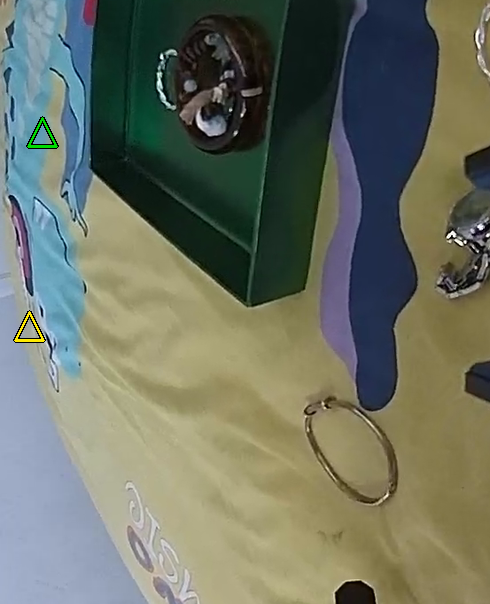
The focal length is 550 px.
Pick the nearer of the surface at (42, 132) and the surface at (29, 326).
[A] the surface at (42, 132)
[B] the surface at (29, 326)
A
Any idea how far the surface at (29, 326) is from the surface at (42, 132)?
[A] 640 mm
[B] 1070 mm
A
